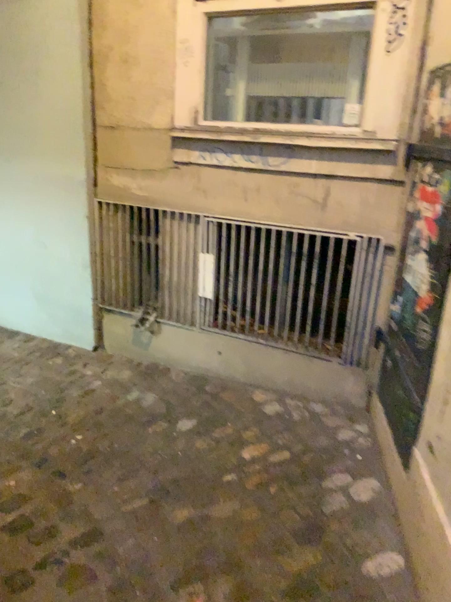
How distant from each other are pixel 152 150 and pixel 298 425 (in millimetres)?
1479

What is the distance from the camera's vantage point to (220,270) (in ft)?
8.43

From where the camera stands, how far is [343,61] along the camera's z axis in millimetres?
2094

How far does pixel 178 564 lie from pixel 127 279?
1.63 m

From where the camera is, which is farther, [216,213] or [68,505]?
[216,213]

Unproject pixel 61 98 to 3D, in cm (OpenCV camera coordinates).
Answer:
(-85, -102, 261)

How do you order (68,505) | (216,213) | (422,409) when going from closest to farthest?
(422,409)
(68,505)
(216,213)

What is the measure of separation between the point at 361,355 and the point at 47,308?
196cm

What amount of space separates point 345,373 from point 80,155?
1753mm

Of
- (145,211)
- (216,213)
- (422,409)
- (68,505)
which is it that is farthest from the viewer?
(145,211)

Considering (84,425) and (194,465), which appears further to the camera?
(84,425)

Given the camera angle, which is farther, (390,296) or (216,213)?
(216,213)

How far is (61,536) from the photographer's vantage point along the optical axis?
1621 millimetres

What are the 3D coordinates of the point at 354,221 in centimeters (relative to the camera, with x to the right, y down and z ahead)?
(54, -31, 209)

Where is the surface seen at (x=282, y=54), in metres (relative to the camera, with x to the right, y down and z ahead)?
(0.26, -1.08, 2.24)

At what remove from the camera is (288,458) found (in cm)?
198

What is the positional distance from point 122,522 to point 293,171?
1.52m

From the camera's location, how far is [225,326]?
2568mm

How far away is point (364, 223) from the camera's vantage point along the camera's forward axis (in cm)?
207

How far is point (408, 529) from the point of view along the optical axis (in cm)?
150

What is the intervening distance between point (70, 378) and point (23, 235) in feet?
3.29

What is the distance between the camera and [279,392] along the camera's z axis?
244 centimetres

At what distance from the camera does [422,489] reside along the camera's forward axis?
133 cm
